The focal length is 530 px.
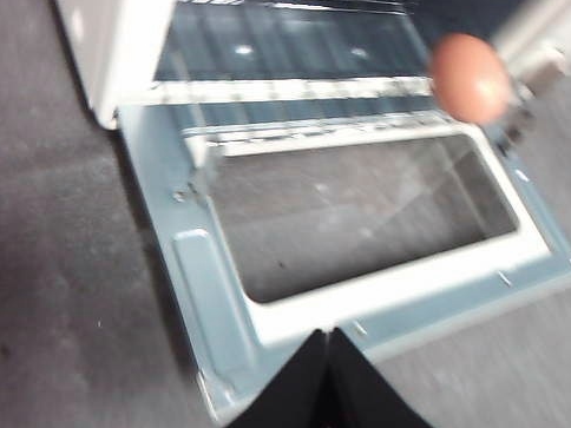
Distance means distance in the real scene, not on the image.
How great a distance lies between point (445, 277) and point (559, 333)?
0.145 meters

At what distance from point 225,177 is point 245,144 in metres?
0.036

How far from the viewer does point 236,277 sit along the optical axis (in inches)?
10.56

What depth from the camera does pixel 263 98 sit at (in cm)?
33.4

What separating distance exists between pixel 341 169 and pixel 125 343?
0.192 m

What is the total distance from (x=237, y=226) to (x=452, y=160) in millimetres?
211

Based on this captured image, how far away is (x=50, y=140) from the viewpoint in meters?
0.313

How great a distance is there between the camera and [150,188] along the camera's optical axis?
0.904ft

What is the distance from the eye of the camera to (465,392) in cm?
33.9

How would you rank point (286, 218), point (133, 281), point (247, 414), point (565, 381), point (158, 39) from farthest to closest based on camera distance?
point (565, 381), point (286, 218), point (133, 281), point (158, 39), point (247, 414)

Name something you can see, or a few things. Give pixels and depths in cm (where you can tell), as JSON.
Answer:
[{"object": "open door", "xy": [296, 321], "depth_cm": 26.9}, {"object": "egg", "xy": [471, 78]}]

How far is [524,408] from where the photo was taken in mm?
350

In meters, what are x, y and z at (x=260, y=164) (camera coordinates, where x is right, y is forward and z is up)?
(-0.017, 0.364, 0.033)

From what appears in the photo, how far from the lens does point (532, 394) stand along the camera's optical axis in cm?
35.9

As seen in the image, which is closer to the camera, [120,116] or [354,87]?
[120,116]

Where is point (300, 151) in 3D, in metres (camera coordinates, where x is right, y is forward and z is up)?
(0.011, 0.383, 0.045)

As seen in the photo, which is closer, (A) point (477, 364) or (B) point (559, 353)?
(A) point (477, 364)

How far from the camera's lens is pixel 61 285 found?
277 millimetres
